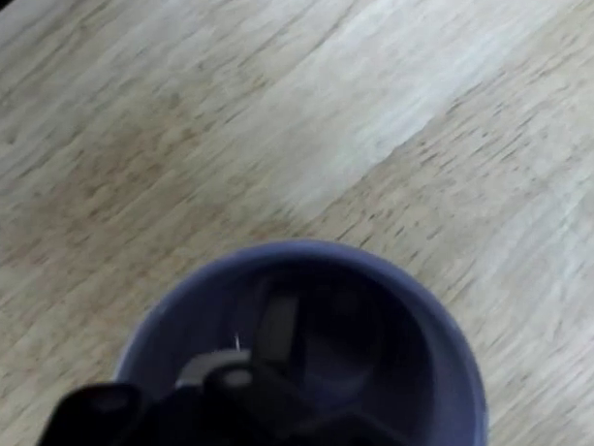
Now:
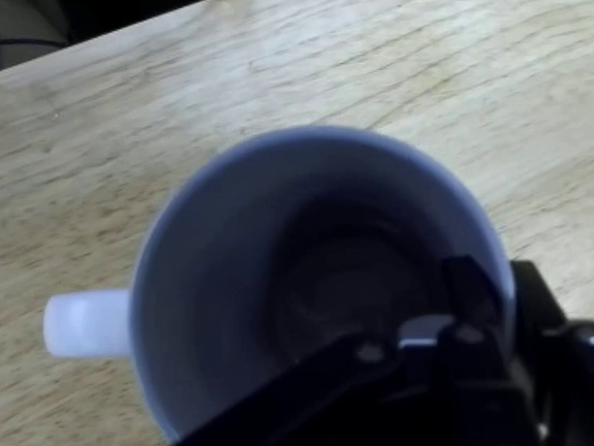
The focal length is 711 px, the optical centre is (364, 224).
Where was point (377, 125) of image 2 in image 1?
[343, 21]
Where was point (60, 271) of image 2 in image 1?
[68, 260]
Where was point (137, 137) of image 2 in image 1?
[95, 103]
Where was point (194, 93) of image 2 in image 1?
[138, 37]
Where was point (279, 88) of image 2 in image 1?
[227, 6]
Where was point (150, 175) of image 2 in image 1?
[121, 140]
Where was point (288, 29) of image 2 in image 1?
out of view
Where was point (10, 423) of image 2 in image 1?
hidden
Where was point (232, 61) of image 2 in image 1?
out of view
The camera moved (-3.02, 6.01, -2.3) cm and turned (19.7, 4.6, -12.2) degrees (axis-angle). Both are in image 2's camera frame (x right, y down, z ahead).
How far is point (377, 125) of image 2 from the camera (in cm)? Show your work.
Match in image 1: (343, 21)
Lens distortion: small
With the camera's turn undone = (343, 21) rotated by (-19.7, -4.6, 12.2) degrees = (304, 263)
Shift in y = 263 - 125 = 138 px
Pixels from centre = 263 - 224 = 39 px
Depth = (focal length * move down - pixels from centre * move ahead) / shift = (711 * 6.01 - 39 * (-2.3)) / 138 = (4273.11 - (-89.7)) / 138 = 4362.81 / 138 = 31.6 cm
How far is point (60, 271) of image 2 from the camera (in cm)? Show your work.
Match in image 1: (68, 260)
Lens distortion: small
With the camera's turn undone = (68, 260) rotated by (-19.7, -4.6, 12.2) degrees = (-53, 445)
Shift in y = 445 - 271 = 174 px
Pixels from centre = 445 - 224 = 221 px
Depth = (focal length * move down - pixels from centre * move ahead) / shift = (711 * 6.01 - 221 * (-2.3)) / 174 = (4273.11 - (-508.3)) / 174 = 4781.41 / 174 = 27.5 cm
